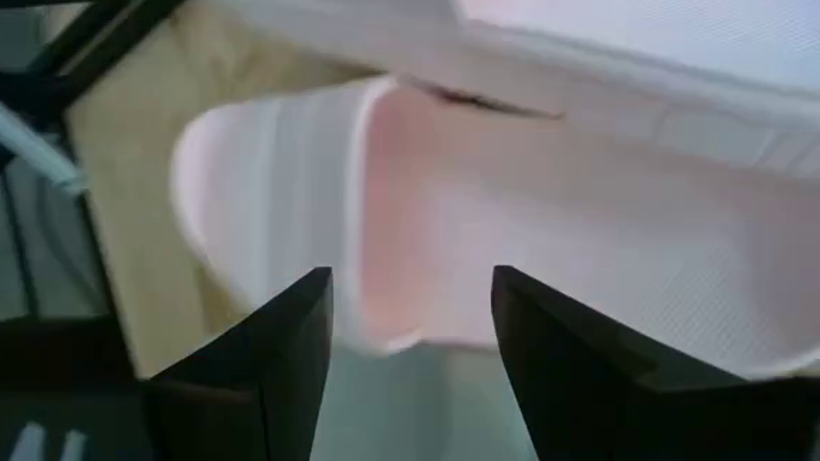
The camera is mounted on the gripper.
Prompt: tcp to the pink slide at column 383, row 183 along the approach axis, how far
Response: 5.8 centimetres

